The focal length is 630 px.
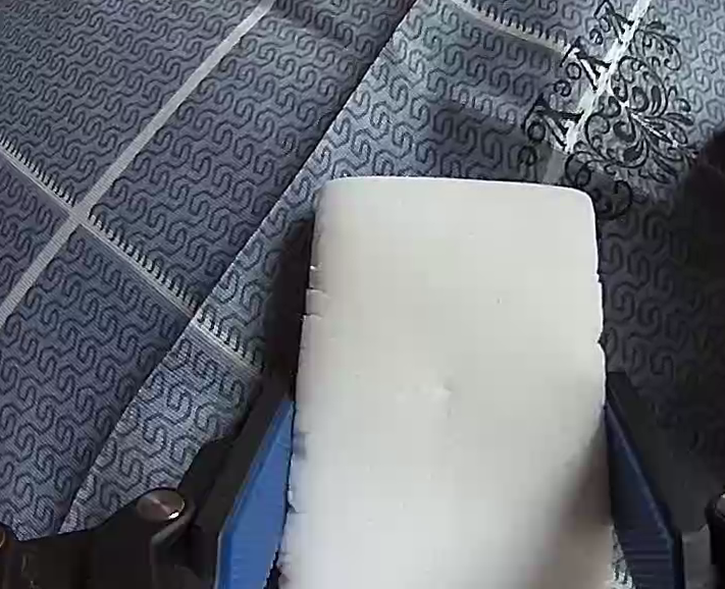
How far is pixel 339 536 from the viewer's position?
101 millimetres

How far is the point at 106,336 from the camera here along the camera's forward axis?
0.133m

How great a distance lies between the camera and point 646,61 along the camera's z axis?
145 millimetres

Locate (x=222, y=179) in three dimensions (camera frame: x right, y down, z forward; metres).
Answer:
(-0.033, -0.026, 0.144)

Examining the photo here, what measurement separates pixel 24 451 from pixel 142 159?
0.250 feet

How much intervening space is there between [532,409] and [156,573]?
2.61 inches

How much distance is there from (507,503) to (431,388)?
0.024m

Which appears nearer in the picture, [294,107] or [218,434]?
[218,434]

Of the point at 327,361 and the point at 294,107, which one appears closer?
the point at 327,361

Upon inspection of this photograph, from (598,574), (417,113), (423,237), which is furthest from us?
(417,113)

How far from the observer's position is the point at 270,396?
11.1cm

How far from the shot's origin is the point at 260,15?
6.30 inches

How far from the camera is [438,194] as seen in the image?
12.0cm

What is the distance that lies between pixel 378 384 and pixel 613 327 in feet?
0.177

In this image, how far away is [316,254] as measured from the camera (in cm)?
12.1

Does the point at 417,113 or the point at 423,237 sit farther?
the point at 417,113

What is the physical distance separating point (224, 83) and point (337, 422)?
0.093 m

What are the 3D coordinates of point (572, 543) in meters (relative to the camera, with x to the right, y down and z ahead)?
(0.034, 0.043, 0.095)

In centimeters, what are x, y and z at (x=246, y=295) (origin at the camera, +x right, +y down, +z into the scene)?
(-2.4, 0.0, 12.8)

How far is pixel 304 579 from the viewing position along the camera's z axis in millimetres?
99

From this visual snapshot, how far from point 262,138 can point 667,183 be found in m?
0.099

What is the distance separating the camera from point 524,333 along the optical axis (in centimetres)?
10.9

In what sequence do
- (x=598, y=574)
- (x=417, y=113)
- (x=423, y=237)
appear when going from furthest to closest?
1. (x=417, y=113)
2. (x=423, y=237)
3. (x=598, y=574)
